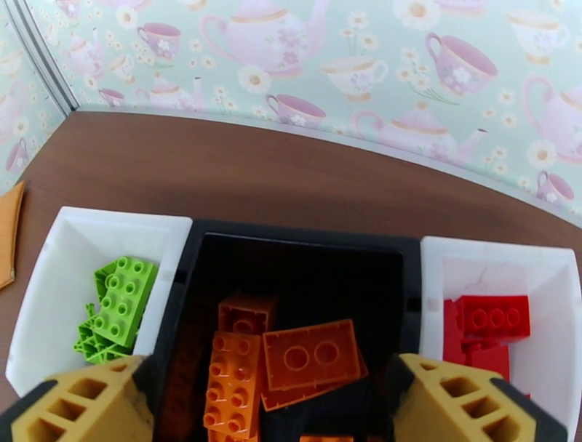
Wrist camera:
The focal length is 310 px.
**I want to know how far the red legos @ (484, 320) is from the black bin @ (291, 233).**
0.141 meters

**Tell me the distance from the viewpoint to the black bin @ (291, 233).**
0.148 meters

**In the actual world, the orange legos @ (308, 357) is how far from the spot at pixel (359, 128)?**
0.233 meters

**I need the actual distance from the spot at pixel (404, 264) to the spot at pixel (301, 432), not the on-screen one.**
0.123 meters

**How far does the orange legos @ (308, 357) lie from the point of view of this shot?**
0.156 meters

